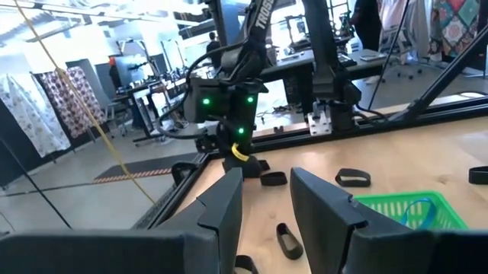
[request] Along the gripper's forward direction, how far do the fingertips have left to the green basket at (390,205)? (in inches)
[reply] 6.1 in
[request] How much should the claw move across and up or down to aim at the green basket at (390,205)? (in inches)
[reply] right by 6.4 in and down by 4.7 in
